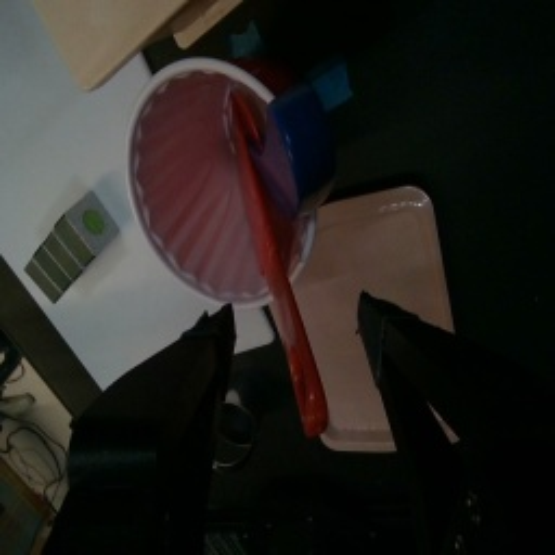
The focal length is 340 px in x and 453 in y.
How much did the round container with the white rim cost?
I can't tell what it cost, because the photo doesn't show a price.
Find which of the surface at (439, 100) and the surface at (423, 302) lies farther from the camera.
the surface at (423, 302)
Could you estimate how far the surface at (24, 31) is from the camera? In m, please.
0.27 m
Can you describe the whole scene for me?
Two dark gripper fingers reach in over a dimly lit work area. Between and beyond them are a round pinkish container with a white rim, a long red object, a blue object and a pale pinkish tray. A white surface with a grey and green blocky item on it is on the left, and the area on the right is mostly black.
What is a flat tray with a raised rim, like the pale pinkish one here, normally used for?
It is normally used for carrying or holding items such as food or dishes.
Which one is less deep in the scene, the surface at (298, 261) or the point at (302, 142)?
the point at (302, 142)
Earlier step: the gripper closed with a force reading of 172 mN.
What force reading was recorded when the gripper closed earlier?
The recorded force reading was 172 mN.
